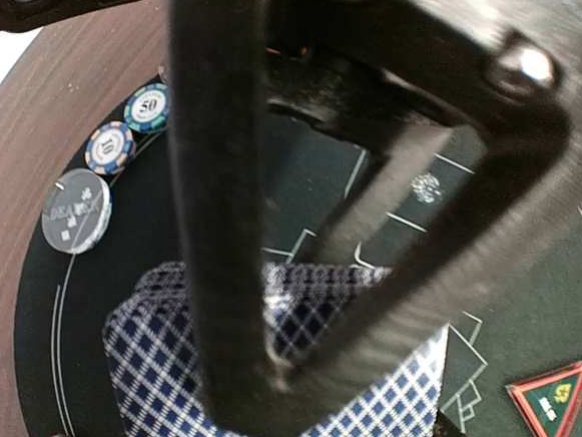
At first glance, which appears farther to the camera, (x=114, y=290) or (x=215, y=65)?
(x=114, y=290)

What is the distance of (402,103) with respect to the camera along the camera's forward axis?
0.284 feet

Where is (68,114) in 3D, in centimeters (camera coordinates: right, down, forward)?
(-19.2, -9.0, 23.9)

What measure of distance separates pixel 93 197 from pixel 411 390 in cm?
22.0

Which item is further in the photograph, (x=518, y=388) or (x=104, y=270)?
(x=104, y=270)

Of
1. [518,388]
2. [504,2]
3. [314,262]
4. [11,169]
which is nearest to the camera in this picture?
[504,2]

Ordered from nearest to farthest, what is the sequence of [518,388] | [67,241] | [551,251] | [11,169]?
[518,388], [551,251], [67,241], [11,169]

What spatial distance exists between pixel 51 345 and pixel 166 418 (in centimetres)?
20.1

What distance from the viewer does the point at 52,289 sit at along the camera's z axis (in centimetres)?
19.4

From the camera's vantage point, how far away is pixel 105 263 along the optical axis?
195 mm

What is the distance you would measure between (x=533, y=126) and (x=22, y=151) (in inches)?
13.48

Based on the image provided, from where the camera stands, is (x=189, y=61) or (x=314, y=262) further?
(x=314, y=262)

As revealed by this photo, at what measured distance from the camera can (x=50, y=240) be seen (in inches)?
7.71

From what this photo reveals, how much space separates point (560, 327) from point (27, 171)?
417 mm

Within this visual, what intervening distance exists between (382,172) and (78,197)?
207 mm

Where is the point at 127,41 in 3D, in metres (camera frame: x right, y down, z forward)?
(-0.149, -0.163, 0.256)

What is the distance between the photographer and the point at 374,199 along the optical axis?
0.09 meters

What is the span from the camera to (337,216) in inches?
3.70

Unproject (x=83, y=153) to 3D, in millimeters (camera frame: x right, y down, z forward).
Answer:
(-157, -50, 221)

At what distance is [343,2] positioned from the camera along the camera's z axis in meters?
0.03

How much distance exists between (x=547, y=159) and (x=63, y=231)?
0.25 meters

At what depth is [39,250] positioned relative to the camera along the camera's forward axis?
203 millimetres

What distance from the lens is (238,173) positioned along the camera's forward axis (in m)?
0.03
